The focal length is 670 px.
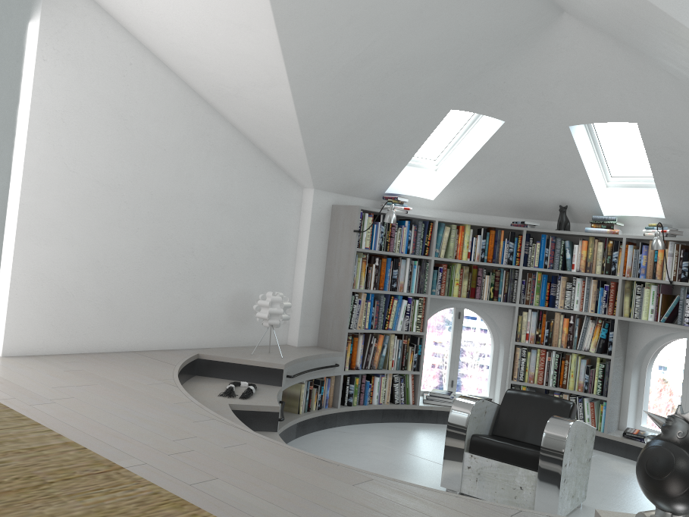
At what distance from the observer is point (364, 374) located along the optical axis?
21.3 feet

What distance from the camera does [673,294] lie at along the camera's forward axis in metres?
6.33

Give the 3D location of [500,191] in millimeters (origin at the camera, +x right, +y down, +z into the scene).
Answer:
(1580, -680, 6806)

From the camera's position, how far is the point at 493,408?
5.04m

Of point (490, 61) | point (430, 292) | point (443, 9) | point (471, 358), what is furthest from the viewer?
point (471, 358)

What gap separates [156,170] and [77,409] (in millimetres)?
2299

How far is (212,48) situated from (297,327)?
2.71 meters

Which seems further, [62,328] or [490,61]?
[490,61]

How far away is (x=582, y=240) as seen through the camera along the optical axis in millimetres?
6632

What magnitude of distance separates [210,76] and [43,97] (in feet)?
3.91

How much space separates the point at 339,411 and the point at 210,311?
1581mm

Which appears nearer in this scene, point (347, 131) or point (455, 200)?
point (347, 131)

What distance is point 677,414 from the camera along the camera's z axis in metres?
2.96

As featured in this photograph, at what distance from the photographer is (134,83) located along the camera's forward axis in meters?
4.88

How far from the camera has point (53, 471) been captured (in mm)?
210

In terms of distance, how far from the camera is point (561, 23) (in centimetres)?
508

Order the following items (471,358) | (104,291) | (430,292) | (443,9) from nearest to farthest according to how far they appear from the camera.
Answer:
(443,9) < (104,291) < (430,292) < (471,358)

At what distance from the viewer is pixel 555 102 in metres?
5.73

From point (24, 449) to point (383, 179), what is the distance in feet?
20.8

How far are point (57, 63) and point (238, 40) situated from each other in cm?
122

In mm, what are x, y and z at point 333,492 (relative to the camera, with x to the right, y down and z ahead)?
(-42, 869, 2516)

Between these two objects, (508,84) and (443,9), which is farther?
(508,84)

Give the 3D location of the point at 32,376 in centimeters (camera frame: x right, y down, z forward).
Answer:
(-180, 68, 387)
